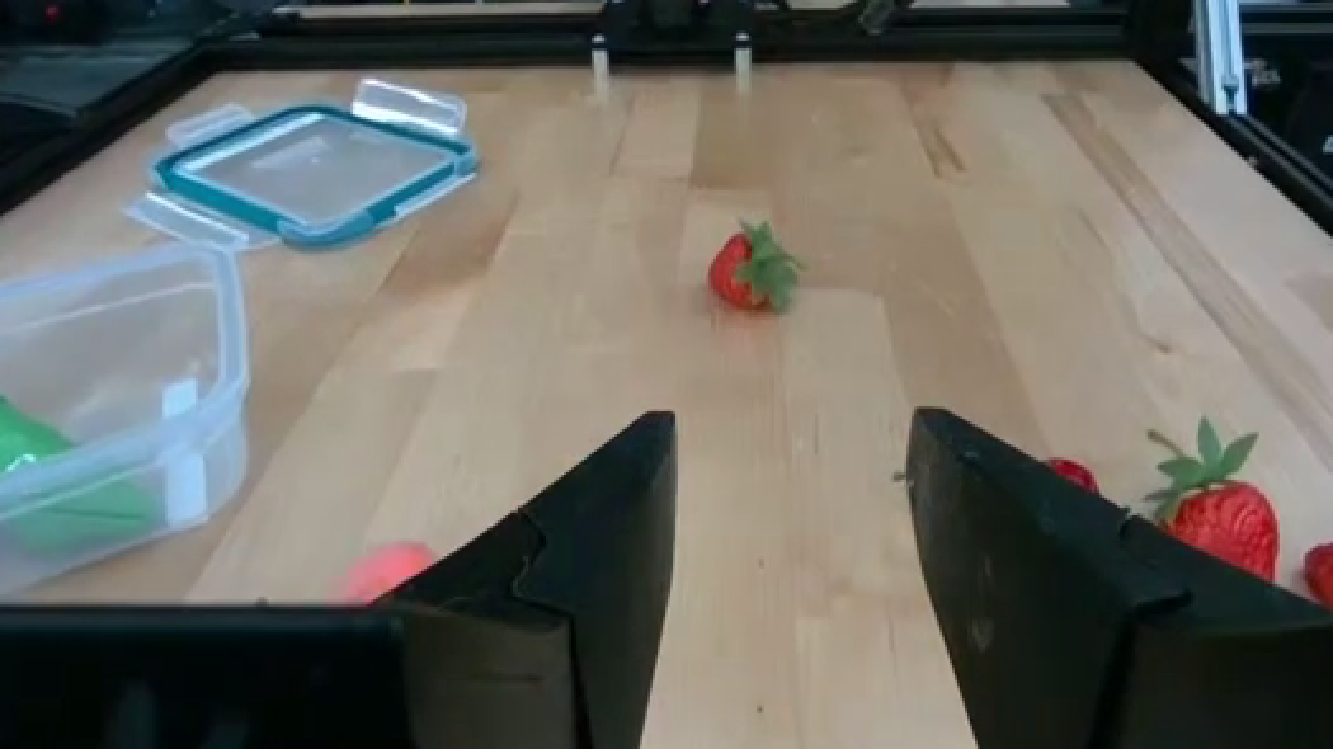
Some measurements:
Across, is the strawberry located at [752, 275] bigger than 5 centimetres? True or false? false
